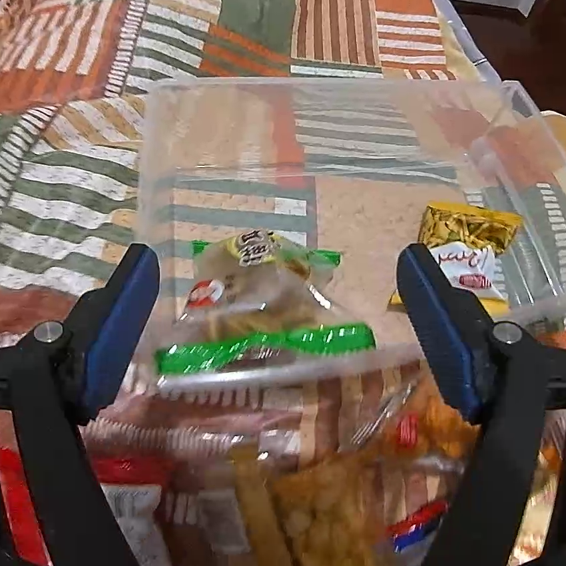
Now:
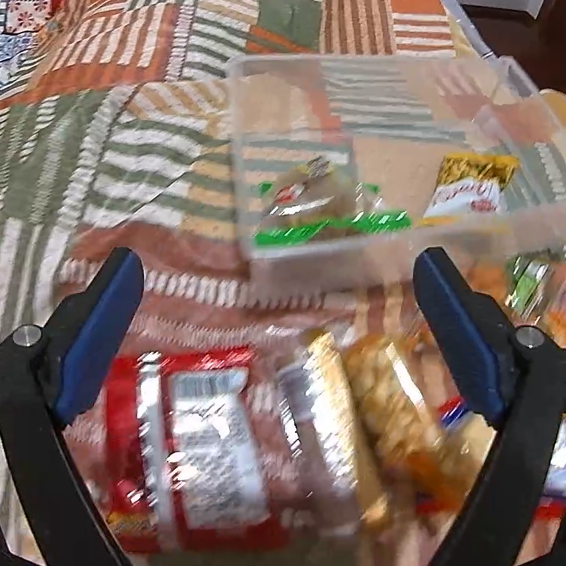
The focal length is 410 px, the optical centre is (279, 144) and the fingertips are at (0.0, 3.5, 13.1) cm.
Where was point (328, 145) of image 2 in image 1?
[284, 188]
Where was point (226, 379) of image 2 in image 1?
[137, 498]
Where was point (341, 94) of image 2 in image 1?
[310, 113]
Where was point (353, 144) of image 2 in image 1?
[317, 186]
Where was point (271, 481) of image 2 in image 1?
out of view
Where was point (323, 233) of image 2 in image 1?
[248, 359]
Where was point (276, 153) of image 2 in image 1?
[217, 199]
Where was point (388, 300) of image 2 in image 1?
[345, 397]
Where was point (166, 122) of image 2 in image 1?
[86, 155]
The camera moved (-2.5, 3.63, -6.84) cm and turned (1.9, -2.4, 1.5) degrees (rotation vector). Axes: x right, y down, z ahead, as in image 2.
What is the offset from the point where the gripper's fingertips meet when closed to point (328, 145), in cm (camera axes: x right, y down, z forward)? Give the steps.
Same point in image 1: (284, 188)
Lens distortion: small
With the camera's turn undone = (284, 188) rotated by (-1.9, 2.4, -1.5) degrees = (303, 202)
Disparity in y = 202 - 145 = 57 px
Pixels from centre = 202 - 144 = 58 px
Depth = (focal length · move down - pixels from centre · move ahead) / disparity = (410 · 3.63 - 58 · (-6.84)) / 57 = (1488.3 - (-396.72)) / 57 = 1885.02 / 57 = 33.1 cm
Right of the camera = (x - centre x) · depth / focal length = (328 - 279) · 33.1 / 410 = 4.0 cm
Down from the camera = (y - centre y) · depth / focal length = (145 - 144) · 33.1 / 410 = 0.1 cm
From the fingertips = (right, down, depth) - fingertips = (4.0, 0.1, 33.1) - (0.0, 3.5, 13.1) = (4.0, -3.4, 20.0) cm
Would closing now pinch that exact spot? no
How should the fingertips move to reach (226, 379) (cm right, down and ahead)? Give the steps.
Same point in image 1: (137, 498)
Lens distortion: too large to triangulate
Depth by eye ≈ 18.3 cm
Right of the camera ≈ -2.7 cm
Down from the camera ≈ 12.0 cm
From the fingertips = (right, down, depth) - fingertips = (-2.7, 12.0, 18.3) - (0.0, 3.5, 13.1) = (-2.7, 8.5, 5.2) cm
Would closing now pinch that exact spot? no
